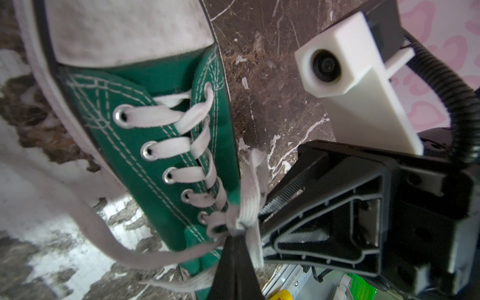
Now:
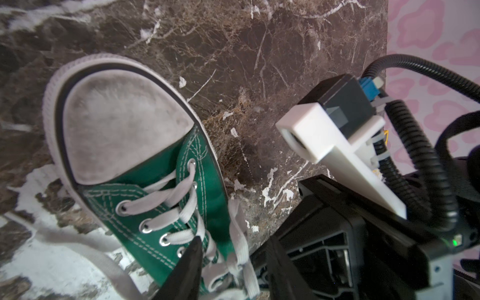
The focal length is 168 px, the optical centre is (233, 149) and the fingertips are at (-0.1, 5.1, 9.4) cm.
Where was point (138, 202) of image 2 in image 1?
[144, 111]
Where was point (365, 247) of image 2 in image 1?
[395, 196]
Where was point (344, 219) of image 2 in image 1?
[377, 162]
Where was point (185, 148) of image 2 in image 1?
[205, 65]
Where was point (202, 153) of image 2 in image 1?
[219, 83]
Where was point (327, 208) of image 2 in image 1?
[349, 157]
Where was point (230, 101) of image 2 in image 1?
[245, 44]
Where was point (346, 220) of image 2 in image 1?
[379, 163]
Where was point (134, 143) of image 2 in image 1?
[146, 26]
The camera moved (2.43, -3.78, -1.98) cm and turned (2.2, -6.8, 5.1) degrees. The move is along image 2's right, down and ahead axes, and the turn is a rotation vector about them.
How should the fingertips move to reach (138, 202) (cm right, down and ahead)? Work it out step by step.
Same point in image 1: (144, 111)
Lens distortion: small
Corrected for the turn = (144, 111) rotated by (-2.2, 6.8, -5.1) degrees = (166, 126)
Parallax in y = 126 - 202 = -76 px
Pixels from centre = 126 - 149 = -23 px
Depth = (focal length * move down - pixels from centre * move ahead) / parallax = (168 * (-3.78) - (-23) * (-1.98)) / (-76) = (-635.04 - 45.54) / (-76) = -680.58 / (-76) = 9.0 cm
Right of the camera ~ -5.0 cm
Down from the camera ~ 2.6 cm
Offset = (right, down, depth) - fingertips = (-5.0, 2.6, 9.0) - (-0.1, 5.1, 9.4) = (-4.9, -2.5, -0.4) cm
Is that point where the fingertips would close? no
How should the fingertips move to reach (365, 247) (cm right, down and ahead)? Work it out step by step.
Same point in image 1: (395, 196)
Lens distortion: small
Corrected for the turn = (395, 196) rotated by (-2.2, 6.8, -5.1) degrees = (446, 192)
Parallax in x = 446 - 365 = 81 px
Pixels from centre = 446 - 233 = 213 px
Depth = (focal length * move right - pixels from centre * move ahead) / parallax = (168 * 2.43 - 213 * (-1.98)) / 81 = (408.24 - (-421.74)) / 81 = 829.98 / 81 = 10.2 cm
Right of the camera ~ 8.1 cm
Down from the camera ~ 5.5 cm
Offset = (right, down, depth) - fingertips = (8.1, 5.5, 10.2) - (-0.1, 5.1, 9.4) = (8.2, 0.4, 0.8) cm
Is that point where the fingertips would close? no
